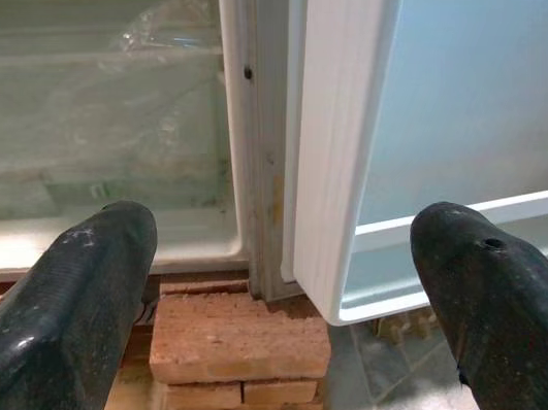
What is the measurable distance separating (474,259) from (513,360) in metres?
0.02

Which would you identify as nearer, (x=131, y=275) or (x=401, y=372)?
(x=131, y=275)

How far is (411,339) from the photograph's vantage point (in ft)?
2.30

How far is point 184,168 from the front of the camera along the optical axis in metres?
0.52

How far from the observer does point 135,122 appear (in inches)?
18.41

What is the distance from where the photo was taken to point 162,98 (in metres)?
0.45

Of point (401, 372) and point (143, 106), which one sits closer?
point (143, 106)

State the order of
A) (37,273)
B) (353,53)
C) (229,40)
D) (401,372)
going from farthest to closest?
(401,372) > (229,40) > (353,53) > (37,273)

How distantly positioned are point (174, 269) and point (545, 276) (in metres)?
0.49

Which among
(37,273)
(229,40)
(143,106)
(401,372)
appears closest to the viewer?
(37,273)

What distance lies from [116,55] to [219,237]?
0.797 ft

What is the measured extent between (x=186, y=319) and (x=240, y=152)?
24.8 centimetres

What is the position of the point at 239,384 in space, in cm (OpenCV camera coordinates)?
(-4.2, 22.4, 52.3)

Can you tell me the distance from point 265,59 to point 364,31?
0.305 feet

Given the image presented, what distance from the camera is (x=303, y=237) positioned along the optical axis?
0.39 metres

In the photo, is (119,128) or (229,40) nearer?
(229,40)

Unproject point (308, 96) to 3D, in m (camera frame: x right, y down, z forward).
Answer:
(0.024, -0.077, 0.298)

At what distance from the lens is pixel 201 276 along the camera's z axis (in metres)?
0.55

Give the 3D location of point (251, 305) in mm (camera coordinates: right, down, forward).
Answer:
(-28, 125, 526)

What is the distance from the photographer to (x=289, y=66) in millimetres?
298

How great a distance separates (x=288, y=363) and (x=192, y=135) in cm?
28.9

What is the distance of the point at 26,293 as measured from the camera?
2.37 inches

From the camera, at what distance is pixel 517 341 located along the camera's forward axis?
65mm
